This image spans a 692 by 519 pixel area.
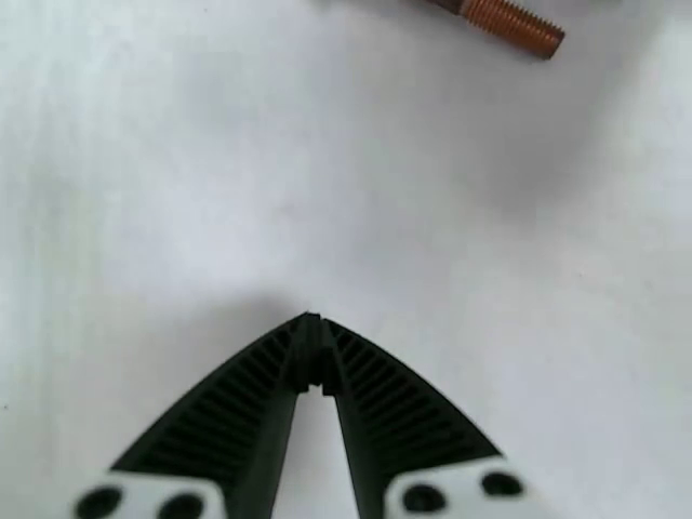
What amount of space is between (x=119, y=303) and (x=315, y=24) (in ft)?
0.39

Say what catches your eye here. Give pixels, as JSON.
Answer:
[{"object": "lone bolt", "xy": [503, 22]}]

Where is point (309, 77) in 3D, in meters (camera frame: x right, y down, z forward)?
(-0.013, -0.064, 0.173)

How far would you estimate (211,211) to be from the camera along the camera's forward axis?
171 mm

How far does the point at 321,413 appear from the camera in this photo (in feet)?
0.53

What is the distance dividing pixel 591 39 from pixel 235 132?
5.02 inches

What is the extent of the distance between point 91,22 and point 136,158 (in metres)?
0.06

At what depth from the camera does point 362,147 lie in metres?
0.17

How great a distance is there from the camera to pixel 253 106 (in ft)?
0.57

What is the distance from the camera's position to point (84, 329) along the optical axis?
0.557 ft

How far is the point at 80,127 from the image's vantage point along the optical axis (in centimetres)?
17.7

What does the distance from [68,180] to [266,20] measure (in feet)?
0.30

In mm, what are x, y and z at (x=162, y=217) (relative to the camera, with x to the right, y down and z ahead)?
(-65, -14, 172)

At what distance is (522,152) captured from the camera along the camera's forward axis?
16.8 centimetres

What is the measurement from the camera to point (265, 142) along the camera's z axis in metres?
0.17
